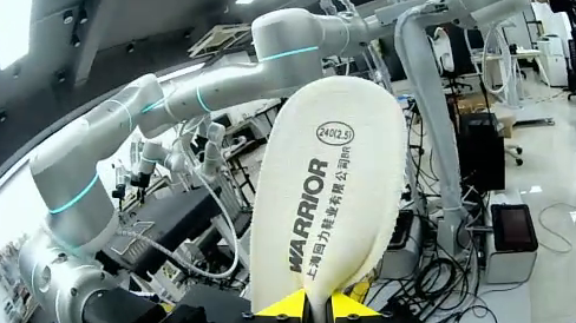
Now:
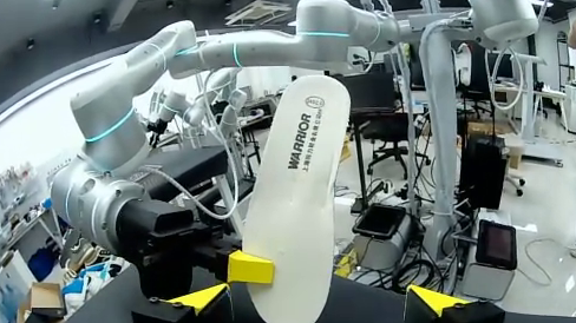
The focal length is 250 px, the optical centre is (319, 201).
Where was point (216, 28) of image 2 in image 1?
[181, 62]
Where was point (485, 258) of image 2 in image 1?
[505, 245]
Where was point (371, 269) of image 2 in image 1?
[390, 279]
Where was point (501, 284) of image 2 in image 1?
[525, 266]
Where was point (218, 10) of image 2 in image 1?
[179, 43]
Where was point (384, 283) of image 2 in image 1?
[407, 291]
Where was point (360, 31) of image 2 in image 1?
[328, 39]
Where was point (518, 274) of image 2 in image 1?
[539, 249]
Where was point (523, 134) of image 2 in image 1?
[508, 101]
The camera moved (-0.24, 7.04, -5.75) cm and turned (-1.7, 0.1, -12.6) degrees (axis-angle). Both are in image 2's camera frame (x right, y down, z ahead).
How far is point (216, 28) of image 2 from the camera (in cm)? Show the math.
In image 1: (181, 62)
Lens distortion: too large to triangulate
Estimated depth: about 368.9 cm
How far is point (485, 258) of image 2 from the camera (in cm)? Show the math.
In image 1: (505, 245)
Lens distortion: too large to triangulate
Estimated depth: about 82.3 cm
